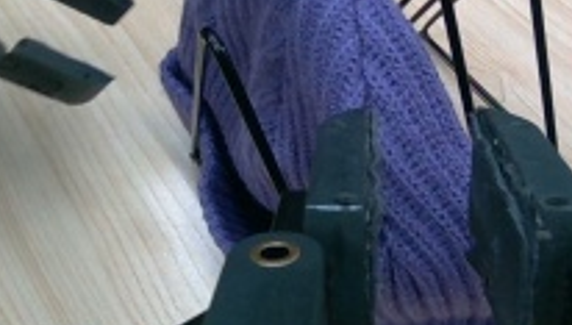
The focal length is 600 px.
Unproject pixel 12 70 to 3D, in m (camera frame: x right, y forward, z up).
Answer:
(-0.108, 0.254, 0.037)

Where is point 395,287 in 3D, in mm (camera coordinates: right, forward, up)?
(28, 152, -31)

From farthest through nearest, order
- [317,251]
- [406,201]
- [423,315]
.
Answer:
[423,315], [406,201], [317,251]

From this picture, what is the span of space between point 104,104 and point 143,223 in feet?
0.27

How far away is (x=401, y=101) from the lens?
13.5 cm

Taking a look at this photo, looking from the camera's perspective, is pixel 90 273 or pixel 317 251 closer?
pixel 317 251

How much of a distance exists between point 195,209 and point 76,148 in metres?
0.08

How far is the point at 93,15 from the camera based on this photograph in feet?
0.98

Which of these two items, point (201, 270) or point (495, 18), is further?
point (495, 18)

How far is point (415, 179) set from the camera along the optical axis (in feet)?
0.44

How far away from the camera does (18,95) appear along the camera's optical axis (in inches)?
14.56

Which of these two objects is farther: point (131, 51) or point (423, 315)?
point (131, 51)

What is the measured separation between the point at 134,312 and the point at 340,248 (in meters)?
0.24

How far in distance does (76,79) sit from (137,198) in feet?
0.28

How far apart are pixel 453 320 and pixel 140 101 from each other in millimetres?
239

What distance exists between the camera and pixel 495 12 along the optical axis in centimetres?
36.8

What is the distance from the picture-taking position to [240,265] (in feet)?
0.23

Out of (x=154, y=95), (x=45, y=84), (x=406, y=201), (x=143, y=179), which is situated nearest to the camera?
(x=406, y=201)

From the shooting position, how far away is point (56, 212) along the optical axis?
0.33 m

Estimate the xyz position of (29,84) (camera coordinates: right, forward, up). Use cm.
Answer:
(-10.5, 26.3, 3.3)

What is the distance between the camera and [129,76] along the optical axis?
0.37 m

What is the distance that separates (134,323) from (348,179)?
0.23m

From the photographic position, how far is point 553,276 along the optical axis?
0.07 meters
